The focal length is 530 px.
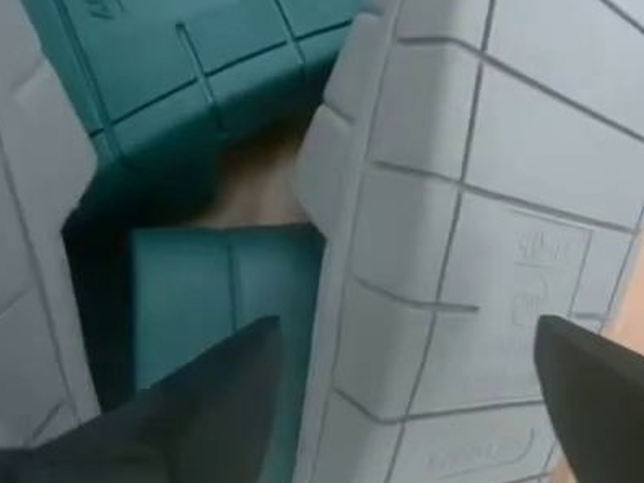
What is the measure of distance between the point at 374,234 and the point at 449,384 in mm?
37

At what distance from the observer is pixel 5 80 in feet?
0.285

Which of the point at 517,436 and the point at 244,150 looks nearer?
the point at 517,436

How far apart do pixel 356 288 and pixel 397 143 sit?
3.1 cm

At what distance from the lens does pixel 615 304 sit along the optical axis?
14.1 centimetres

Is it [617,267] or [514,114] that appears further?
[617,267]

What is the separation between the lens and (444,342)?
10.8 centimetres

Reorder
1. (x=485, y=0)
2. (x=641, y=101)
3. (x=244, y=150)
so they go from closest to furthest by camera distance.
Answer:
(x=485, y=0) → (x=641, y=101) → (x=244, y=150)

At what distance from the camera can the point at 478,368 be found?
4.55 inches

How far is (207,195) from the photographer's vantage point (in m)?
0.181

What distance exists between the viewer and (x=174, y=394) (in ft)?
0.236

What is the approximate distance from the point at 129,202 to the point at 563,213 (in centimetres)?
11.4

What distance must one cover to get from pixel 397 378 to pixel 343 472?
0.026 m

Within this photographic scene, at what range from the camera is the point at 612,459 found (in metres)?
0.076

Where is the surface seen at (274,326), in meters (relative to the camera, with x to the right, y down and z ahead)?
(-0.009, 0.016, 0.101)

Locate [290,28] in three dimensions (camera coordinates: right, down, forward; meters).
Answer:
(-0.008, -0.055, 0.138)

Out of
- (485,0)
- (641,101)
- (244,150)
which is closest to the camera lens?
(485,0)

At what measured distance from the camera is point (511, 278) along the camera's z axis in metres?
0.114

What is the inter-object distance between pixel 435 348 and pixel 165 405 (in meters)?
0.058

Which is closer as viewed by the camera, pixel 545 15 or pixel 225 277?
pixel 545 15

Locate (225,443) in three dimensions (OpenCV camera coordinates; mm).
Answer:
(-13, 28, 74)

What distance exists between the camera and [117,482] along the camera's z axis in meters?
0.049

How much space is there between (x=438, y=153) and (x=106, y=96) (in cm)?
8.2
